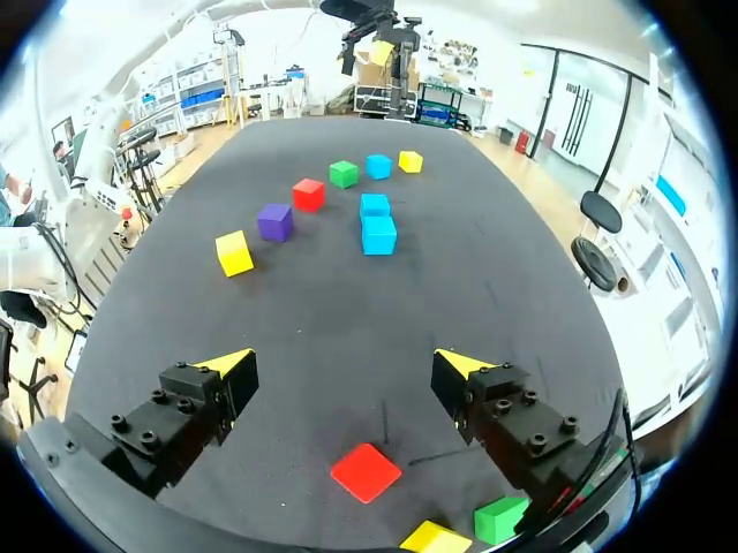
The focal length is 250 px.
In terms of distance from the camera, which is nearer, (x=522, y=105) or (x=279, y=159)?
(x=279, y=159)

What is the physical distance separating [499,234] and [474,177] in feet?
0.58

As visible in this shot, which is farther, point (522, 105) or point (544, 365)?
point (522, 105)

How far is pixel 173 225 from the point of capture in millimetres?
281

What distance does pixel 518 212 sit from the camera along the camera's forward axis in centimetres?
35.0

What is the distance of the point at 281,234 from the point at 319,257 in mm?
50

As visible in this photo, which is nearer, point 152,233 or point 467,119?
point 152,233

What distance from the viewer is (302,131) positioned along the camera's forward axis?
0.54 m

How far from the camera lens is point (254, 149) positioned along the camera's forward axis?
1.505ft

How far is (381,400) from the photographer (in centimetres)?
15.9

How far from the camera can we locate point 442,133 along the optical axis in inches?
24.26

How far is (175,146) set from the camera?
7.210ft

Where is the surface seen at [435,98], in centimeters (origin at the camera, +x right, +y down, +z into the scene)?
(145.6, -299.0, 335.2)

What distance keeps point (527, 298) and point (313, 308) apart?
0.24 metres

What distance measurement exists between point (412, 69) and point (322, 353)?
4.24 metres

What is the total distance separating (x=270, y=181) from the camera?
0.36 metres

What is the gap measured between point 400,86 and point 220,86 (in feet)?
11.14

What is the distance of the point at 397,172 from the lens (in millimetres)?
397

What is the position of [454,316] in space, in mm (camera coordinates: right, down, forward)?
(96, 45, 211)

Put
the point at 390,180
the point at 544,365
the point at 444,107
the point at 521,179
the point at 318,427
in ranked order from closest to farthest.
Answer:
the point at 318,427 → the point at 544,365 → the point at 390,180 → the point at 521,179 → the point at 444,107

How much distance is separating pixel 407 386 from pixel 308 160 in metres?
0.40

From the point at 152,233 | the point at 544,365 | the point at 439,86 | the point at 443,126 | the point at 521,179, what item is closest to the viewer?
the point at 544,365

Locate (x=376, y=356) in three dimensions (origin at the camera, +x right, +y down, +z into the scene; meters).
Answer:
(0.019, 0.070, 0.183)
